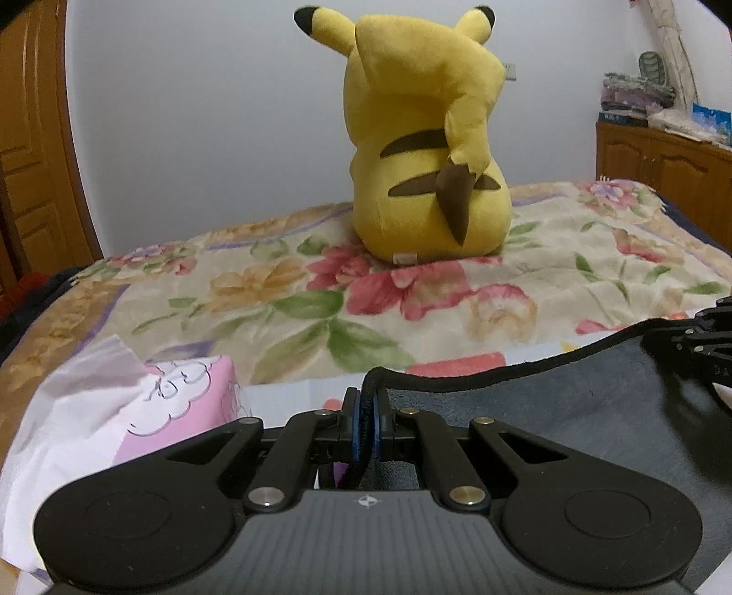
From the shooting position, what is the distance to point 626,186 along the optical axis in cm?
68.4

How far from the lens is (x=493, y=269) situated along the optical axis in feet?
1.346

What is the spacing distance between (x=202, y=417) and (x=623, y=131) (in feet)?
6.116

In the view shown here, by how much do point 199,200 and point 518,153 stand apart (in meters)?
1.459

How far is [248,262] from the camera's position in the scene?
0.529 m

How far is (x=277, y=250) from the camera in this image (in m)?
0.550

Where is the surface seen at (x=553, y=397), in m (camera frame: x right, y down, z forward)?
(0.119, 0.052, 0.194)

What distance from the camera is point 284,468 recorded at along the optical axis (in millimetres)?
68

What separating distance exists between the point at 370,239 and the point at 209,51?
1.278 metres

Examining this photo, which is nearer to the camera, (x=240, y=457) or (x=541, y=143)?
(x=240, y=457)

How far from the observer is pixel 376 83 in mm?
341

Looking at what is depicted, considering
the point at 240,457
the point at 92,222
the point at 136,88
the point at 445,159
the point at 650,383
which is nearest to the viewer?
the point at 240,457

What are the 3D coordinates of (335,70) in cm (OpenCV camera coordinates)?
(-14.1, -98.5, 109.3)

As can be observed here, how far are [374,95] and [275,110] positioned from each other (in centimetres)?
102.3

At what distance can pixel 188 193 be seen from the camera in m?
1.261

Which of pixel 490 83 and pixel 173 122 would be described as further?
pixel 173 122

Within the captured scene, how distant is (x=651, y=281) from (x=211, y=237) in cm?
78.1

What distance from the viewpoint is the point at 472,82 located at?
31.5 centimetres

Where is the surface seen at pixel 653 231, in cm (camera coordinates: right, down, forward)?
(60.1, -18.1, 51.7)

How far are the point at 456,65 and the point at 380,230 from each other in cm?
23.5

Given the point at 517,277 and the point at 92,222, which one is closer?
the point at 517,277

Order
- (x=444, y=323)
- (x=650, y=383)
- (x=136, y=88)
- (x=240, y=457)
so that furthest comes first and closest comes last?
(x=136, y=88) → (x=444, y=323) → (x=650, y=383) → (x=240, y=457)

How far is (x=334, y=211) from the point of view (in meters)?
0.642
